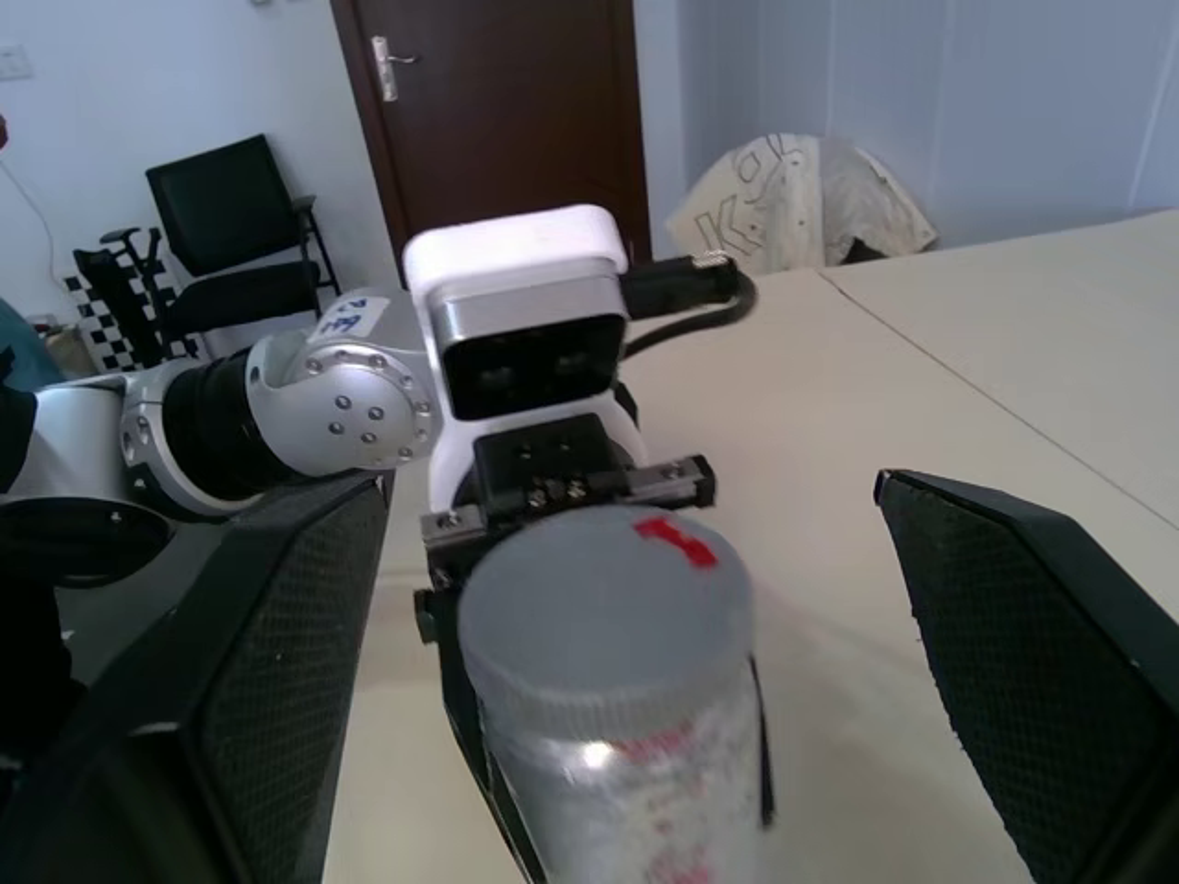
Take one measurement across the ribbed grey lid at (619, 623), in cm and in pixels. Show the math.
True size ≈ 4.2 cm
Edge pixels: (459, 623), (750, 623)
Size in the image = 750 - 459 = 291 px
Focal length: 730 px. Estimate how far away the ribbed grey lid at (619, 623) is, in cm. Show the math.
Distance from the camera = focal length × true size / size in the image = 730 × 4.2 / 291 = 10.5 cm
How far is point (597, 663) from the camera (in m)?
0.097
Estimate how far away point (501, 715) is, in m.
0.100
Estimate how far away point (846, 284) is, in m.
0.689
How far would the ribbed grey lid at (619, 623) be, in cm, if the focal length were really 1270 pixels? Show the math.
Distance from the camera = focal length × true size / size in the image = 1270 × 4.2 / 291 = 18.3 cm
